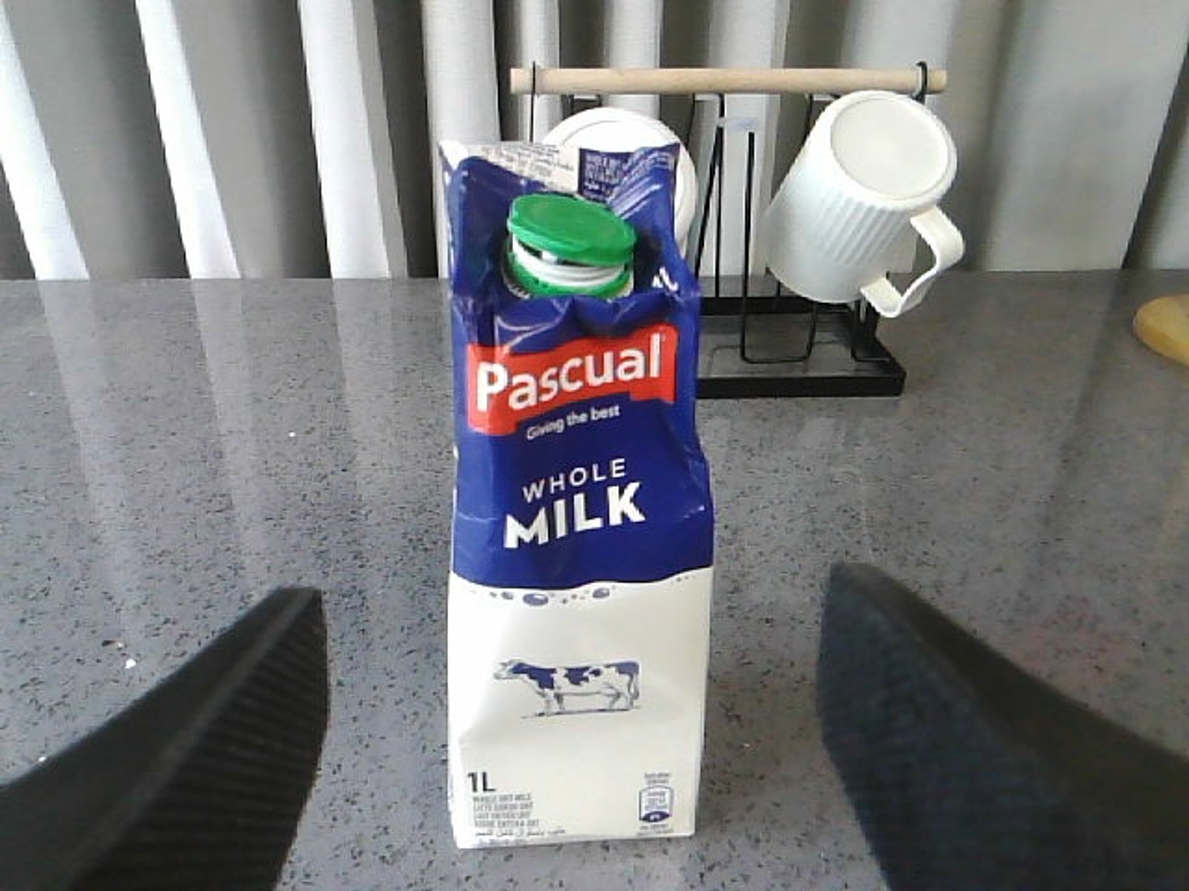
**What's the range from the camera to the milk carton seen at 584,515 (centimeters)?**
Roughly 22.4 centimeters.

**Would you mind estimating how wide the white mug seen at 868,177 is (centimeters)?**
Roughly 9.9 centimeters.

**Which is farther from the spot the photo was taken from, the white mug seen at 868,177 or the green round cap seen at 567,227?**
The white mug is deeper.

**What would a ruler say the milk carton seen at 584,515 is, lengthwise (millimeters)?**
Somewhere around 203 millimeters.

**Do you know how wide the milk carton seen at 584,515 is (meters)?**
That'd be about 0.064 meters.

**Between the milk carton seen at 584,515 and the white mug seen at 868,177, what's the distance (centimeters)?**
Approximately 31.7 centimeters.

